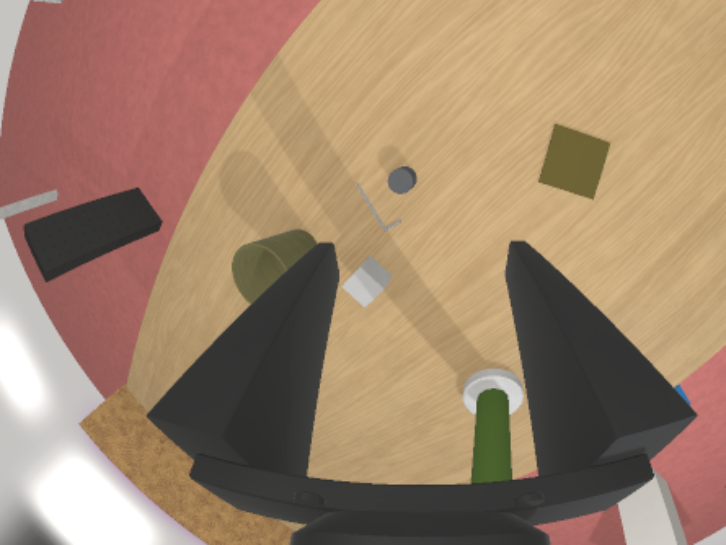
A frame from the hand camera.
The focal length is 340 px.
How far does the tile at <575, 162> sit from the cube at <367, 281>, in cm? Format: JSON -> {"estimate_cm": 28.0}
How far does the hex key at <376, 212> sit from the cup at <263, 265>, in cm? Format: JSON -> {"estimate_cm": 16.6}
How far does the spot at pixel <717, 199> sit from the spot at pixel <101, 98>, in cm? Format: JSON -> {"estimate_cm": 262.7}
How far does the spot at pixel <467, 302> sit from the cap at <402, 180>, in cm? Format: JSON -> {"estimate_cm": 17.8}
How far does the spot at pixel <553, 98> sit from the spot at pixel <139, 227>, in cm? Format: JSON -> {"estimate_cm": 180.7}
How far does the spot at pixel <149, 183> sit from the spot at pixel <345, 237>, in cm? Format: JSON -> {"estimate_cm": 166.2}
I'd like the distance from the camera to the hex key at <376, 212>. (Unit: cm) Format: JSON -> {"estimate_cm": 41.8}
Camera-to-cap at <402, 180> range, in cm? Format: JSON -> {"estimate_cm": 36.8}
